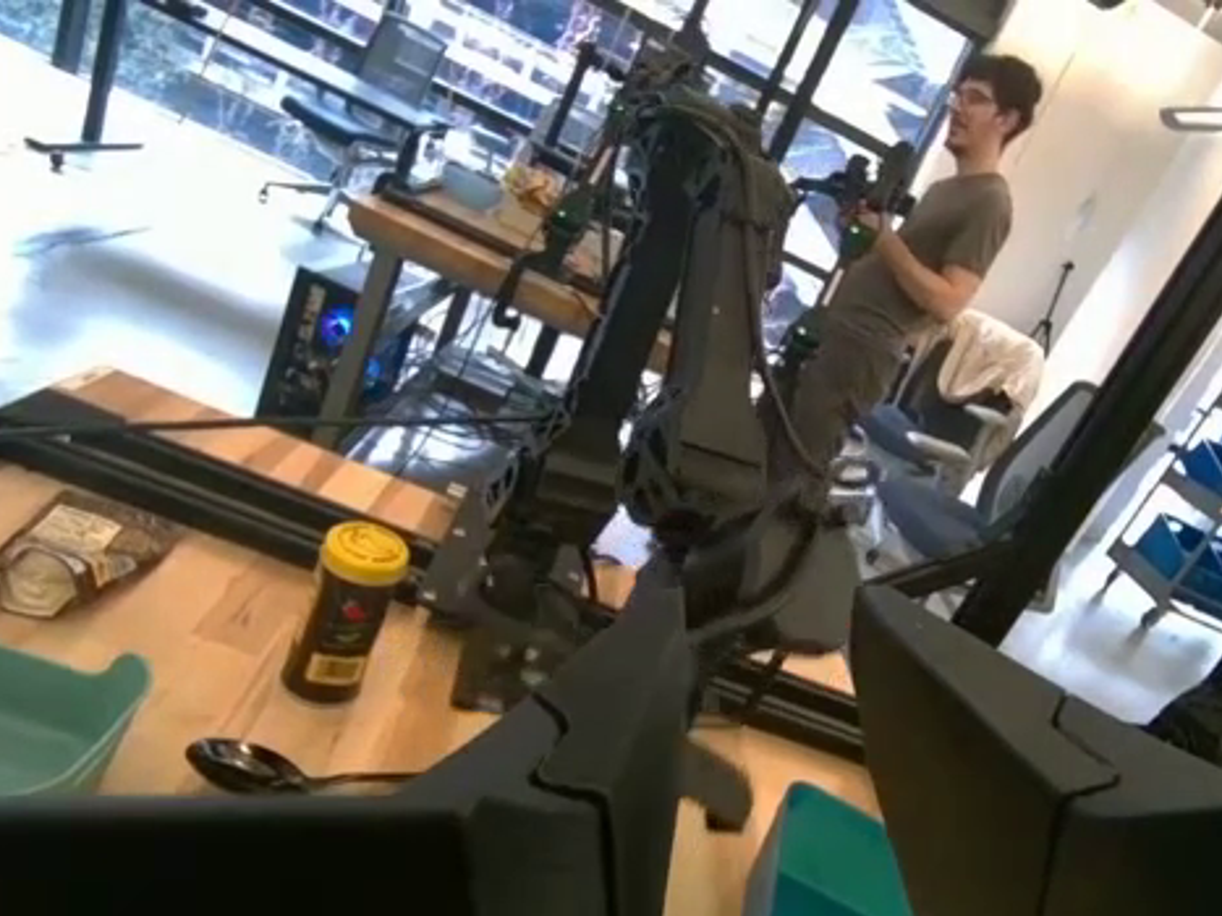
If the brown packet near (90, 540) and the yellow-lidded jar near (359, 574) were both pushed leftward across the camera's view, which of the yellow-lidded jar or the brown packet near (90, 540) would be in the lead?
the brown packet
If the yellow-lidded jar were packed so it is in the same image column as the brown packet near (90, 540), would that mean pushing it left?
yes
